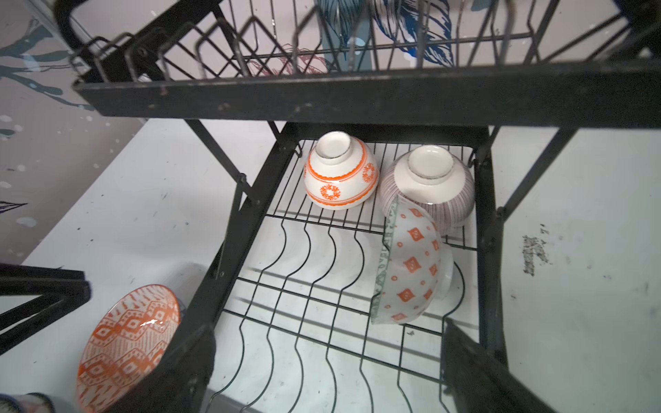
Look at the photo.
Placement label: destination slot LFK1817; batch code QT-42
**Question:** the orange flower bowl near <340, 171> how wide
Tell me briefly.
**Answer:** My estimate is 98 millimetres.

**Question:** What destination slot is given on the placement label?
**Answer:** LFK1817

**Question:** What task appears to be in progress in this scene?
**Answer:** Bowls appear to be being arranged on a black wire dish rack.

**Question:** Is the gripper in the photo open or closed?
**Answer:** The gripper appears to be open.

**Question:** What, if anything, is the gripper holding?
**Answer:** Nothing visible

